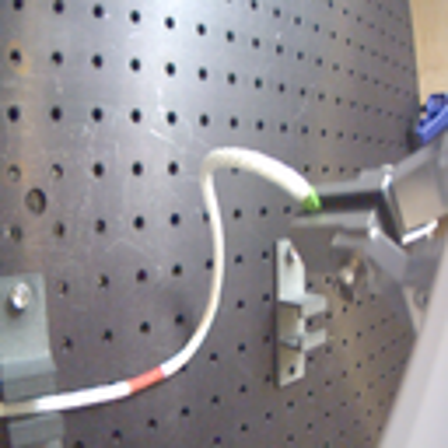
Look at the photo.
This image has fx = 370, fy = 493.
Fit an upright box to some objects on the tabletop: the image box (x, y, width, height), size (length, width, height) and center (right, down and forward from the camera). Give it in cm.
1. metal bracket: [276, 238, 50, 150]; [8.9, 2.9, 2.9]; [6.0, 5.5, 27.9] cm

